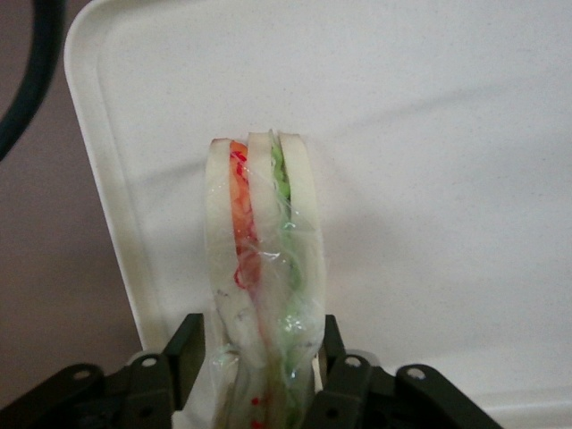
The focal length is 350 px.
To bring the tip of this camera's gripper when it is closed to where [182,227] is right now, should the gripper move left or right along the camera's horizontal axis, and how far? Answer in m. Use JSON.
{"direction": "left", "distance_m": 0.047}

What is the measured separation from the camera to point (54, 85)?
0.632 feet

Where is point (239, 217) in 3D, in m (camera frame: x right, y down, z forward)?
(-0.019, -0.001, 0.134)

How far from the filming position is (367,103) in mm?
174

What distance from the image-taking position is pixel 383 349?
0.196 m

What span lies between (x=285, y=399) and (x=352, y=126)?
128 mm

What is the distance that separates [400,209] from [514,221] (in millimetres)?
58

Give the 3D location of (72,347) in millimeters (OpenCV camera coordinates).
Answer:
(-139, 83, 222)

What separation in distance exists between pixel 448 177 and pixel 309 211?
0.283 feet

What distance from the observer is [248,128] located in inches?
7.15

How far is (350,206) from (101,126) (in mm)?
142

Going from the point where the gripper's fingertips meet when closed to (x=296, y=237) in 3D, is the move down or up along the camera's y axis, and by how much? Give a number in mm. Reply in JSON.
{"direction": "up", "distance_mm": 46}

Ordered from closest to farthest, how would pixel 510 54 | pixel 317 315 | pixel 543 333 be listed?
1. pixel 317 315
2. pixel 510 54
3. pixel 543 333

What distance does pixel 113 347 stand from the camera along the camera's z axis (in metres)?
0.219

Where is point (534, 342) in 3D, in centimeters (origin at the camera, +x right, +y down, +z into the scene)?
(13.3, 6.7, 18.7)

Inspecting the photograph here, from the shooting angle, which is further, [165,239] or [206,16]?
[165,239]

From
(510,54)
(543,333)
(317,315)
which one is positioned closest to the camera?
(317,315)

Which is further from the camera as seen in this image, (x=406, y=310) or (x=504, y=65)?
(x=406, y=310)

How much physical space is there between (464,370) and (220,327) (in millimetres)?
146

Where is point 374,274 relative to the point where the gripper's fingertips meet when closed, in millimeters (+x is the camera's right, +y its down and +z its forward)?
(59, -22, 26)

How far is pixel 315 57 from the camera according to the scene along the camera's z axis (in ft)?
0.565

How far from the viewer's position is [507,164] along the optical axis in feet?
0.565

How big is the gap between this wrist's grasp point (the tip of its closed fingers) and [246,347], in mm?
39

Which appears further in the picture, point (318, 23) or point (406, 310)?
point (406, 310)

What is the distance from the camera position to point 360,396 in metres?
0.093

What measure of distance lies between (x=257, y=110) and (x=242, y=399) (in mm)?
134

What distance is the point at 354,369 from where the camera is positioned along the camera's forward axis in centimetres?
11.0
